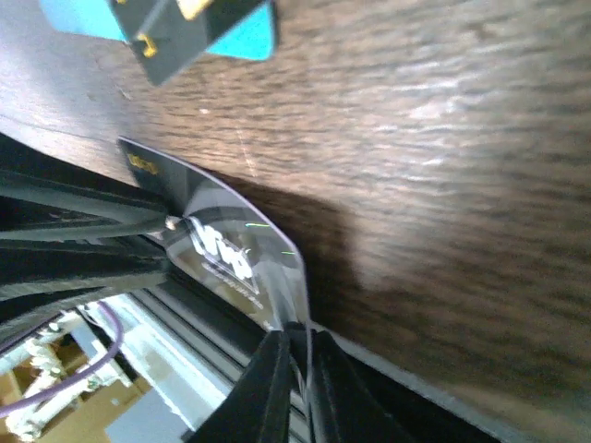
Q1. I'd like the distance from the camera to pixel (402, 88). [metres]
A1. 0.040 metres

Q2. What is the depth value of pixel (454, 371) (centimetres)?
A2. 6.1 centimetres

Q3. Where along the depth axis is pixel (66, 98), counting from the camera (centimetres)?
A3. 12.6 centimetres

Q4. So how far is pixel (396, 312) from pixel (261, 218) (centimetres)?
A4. 3.2 centimetres

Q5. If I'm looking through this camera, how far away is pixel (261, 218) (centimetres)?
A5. 7.5 centimetres

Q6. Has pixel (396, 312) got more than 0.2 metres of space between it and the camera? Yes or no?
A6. No

